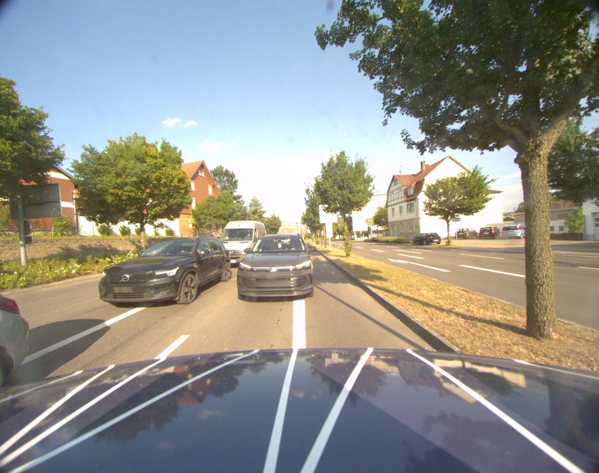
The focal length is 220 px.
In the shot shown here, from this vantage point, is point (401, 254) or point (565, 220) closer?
point (401, 254)

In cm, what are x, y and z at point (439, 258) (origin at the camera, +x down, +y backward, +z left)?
(138, -1362, -856)

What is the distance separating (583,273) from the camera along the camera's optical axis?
26.5 feet

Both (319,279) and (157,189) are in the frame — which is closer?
(319,279)

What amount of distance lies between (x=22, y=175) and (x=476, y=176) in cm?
2959

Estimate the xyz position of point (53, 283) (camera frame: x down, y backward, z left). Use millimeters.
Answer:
(1780, -8220, 9351)

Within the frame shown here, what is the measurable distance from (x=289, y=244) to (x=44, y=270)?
1075 cm

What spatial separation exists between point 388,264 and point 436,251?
9900 mm

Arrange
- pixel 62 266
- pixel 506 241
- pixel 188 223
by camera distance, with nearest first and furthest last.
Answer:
pixel 62 266 < pixel 506 241 < pixel 188 223

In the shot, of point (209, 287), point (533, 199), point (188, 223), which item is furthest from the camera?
point (188, 223)

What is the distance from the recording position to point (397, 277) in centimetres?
758

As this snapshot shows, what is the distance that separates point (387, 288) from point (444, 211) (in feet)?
67.8

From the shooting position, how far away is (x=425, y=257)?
14.5 meters

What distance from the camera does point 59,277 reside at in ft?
27.2

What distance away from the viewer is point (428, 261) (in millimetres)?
12658

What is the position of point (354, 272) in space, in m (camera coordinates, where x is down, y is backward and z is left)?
(1.43, -8.68, -2.15)

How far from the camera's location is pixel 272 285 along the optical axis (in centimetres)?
461

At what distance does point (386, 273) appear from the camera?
8465 mm

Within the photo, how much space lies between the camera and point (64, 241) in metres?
16.9

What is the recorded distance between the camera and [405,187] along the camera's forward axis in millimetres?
36756

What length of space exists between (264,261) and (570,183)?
17.1 meters

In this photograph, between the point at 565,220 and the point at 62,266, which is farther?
the point at 565,220

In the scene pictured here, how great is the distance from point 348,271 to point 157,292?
22.2 ft
